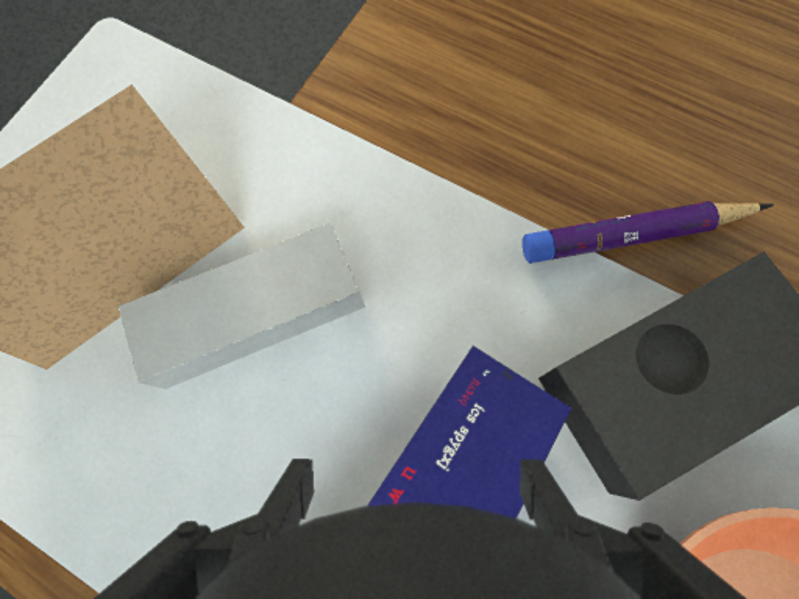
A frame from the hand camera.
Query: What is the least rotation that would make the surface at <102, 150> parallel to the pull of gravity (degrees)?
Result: 12 deg
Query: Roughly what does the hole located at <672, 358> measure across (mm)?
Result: 30mm
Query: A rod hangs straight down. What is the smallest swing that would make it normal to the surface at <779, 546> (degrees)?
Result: 45 deg
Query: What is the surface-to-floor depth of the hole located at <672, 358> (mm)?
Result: 8mm
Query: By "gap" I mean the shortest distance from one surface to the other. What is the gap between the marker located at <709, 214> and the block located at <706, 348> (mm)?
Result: 23mm
